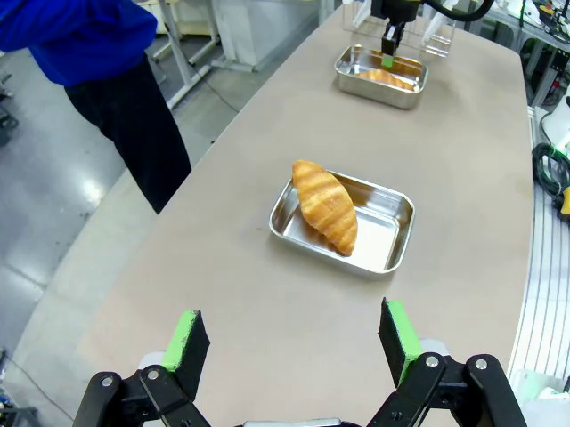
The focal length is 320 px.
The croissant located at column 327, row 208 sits 0.423 meters from the camera.
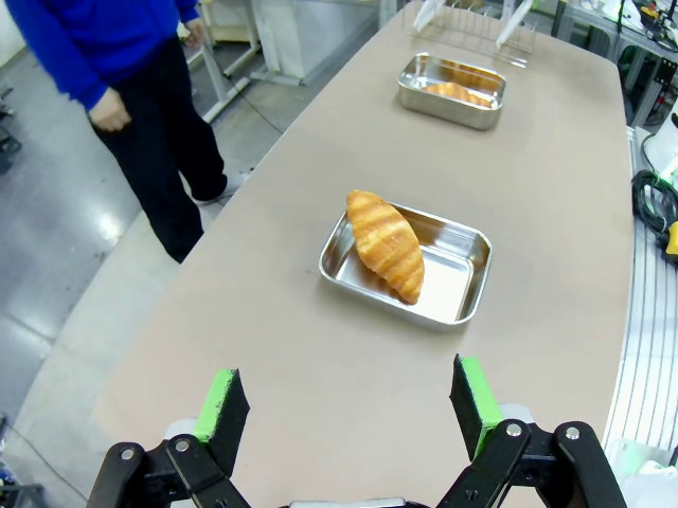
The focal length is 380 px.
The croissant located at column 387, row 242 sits 0.424 meters from the camera.
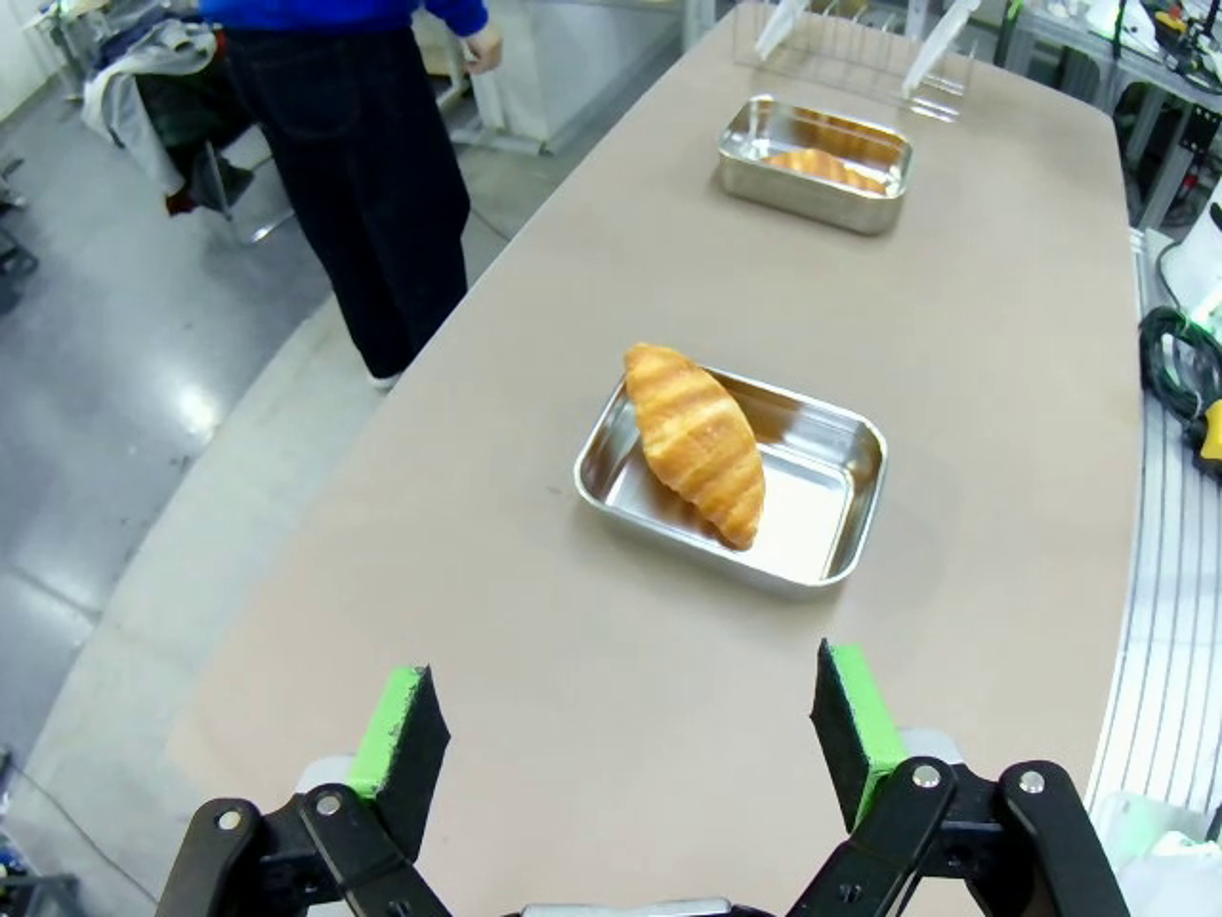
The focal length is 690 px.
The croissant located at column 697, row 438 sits 0.423 meters from the camera.
